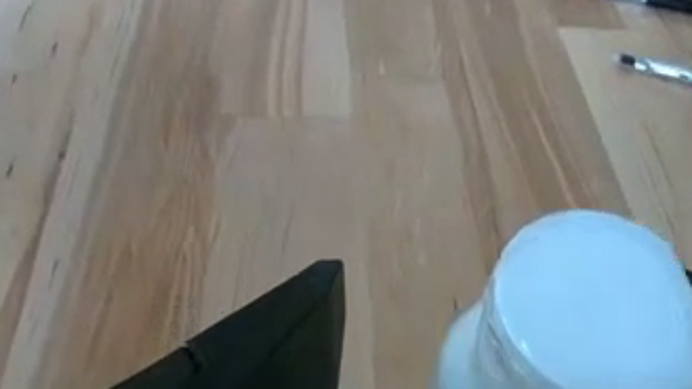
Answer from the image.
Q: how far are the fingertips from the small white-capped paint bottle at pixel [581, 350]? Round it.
Around 0.03 meters.
